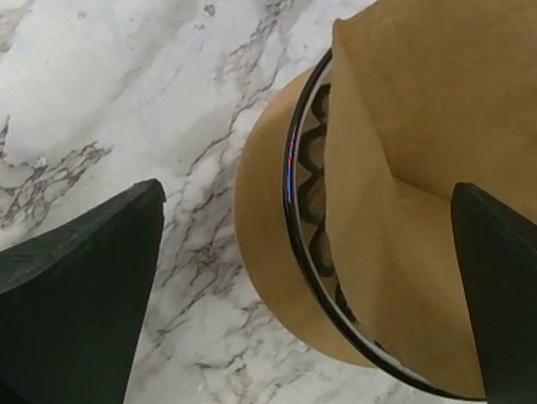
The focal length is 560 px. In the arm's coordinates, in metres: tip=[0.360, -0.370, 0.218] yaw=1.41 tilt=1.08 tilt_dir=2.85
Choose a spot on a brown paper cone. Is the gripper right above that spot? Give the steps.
Brown paper cone: at (514, 145)
Spot straight below the gripper: (306, 194)
Gap right in the image ≈ 0.059 m
Gap up in the image ≈ 0.015 m
Image right, in the arm's axes = (cos(yaw), sin(yaw)) = (cos(1.41), sin(1.41)) = (0.160, 0.987)
Image up, in the arm's axes = (-sin(yaw), cos(yaw)) = (-0.987, 0.160)
Move = gap right × image right + gap up × image up = 0.059 × (0.160, 0.987) + 0.015 × (-0.987, 0.160) = (-0.005, 0.061) m
Target = tip + move = (0.360, -0.370) + (-0.005, 0.061) = (0.355, -0.309) m
Distance to move = √((-0.005)² + 0.061²) = 0.061 m
Lined up (within 0.02 m)? 0.061 ≥ 0.02, so no
